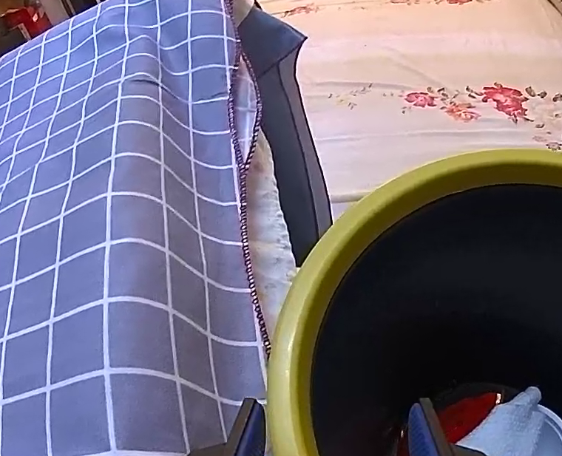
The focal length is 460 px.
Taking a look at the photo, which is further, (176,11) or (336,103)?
(336,103)

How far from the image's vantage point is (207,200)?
0.236 m

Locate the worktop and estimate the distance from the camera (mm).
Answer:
(44, 231), 187 mm

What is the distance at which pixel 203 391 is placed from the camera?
0.157m

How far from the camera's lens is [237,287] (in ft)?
0.682

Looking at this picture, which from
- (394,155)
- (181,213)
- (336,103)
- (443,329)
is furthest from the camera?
(336,103)

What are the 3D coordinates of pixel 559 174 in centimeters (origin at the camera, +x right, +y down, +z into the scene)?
(13.9, -3.2, 19.9)

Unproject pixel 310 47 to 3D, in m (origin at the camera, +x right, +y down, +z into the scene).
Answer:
(0.076, -0.559, 1.327)

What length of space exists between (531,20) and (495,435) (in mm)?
1467

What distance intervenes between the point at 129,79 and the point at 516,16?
1.479 metres

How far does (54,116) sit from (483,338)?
31.5 centimetres

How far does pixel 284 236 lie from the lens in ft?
0.868

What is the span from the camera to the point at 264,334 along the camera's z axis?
0.196 m

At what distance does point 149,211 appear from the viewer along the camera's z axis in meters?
0.186

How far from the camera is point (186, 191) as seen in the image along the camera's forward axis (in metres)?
0.224

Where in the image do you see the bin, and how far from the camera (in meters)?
[525, 409], 0.271 meters

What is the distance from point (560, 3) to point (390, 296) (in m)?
1.527

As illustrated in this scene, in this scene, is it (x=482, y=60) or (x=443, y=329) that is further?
(x=482, y=60)

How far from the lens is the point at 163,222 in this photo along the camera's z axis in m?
0.189
